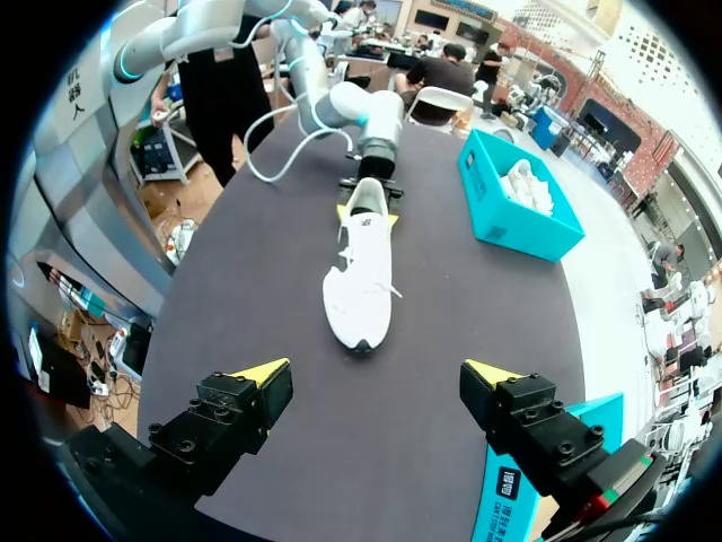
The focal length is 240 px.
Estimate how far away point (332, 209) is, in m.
0.502
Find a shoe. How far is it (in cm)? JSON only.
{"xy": [357, 288], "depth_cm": 34.1}
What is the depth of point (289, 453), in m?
0.264
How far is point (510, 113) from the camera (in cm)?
363.8
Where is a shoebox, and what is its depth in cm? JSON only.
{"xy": [514, 226], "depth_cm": 47.3}
